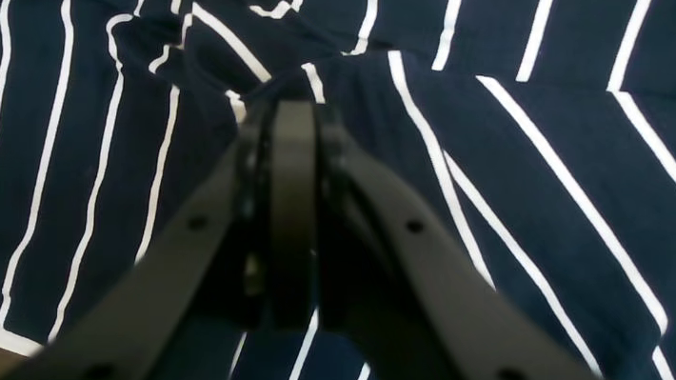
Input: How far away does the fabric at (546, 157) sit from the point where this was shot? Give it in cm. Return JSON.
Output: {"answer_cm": 16.4}
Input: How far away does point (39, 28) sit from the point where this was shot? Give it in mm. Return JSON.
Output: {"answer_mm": 194}
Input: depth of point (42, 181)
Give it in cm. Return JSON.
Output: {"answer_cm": 20.9}
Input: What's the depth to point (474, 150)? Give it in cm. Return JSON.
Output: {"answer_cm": 16.4}
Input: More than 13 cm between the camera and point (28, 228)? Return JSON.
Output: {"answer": true}
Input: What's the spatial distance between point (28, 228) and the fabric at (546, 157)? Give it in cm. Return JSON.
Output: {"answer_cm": 20.4}
